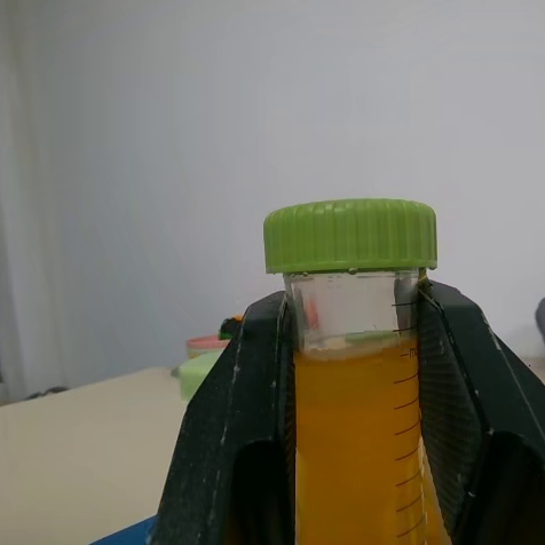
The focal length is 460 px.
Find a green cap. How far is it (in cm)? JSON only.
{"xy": [353, 234], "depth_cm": 7.6}
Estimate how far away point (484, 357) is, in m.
0.066
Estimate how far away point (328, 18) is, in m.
0.740
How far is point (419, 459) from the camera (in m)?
0.089
